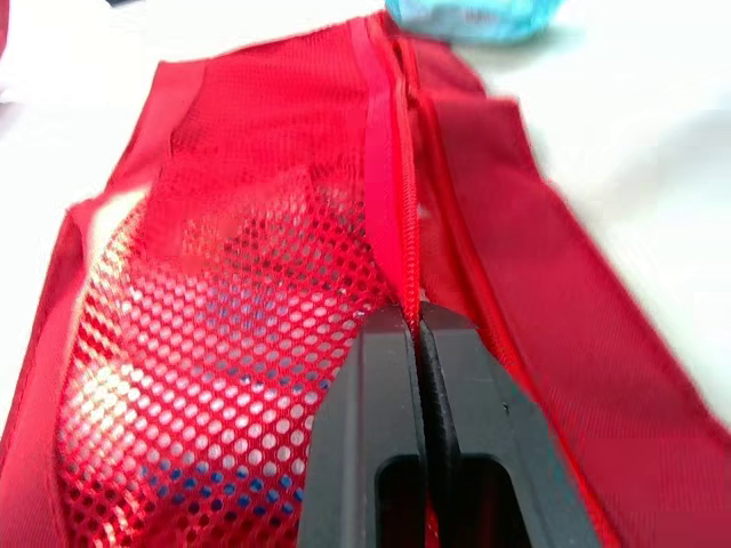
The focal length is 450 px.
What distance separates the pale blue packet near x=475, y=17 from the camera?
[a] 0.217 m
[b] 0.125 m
[a] 0.217 m

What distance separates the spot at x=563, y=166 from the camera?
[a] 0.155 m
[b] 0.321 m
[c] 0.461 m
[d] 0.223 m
[a] 0.155 m

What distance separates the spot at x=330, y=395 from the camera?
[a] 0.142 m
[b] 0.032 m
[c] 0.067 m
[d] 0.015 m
[c] 0.067 m

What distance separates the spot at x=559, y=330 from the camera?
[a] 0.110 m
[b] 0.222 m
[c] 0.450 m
[a] 0.110 m

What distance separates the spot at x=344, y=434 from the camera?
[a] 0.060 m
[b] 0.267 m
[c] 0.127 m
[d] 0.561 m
[a] 0.060 m

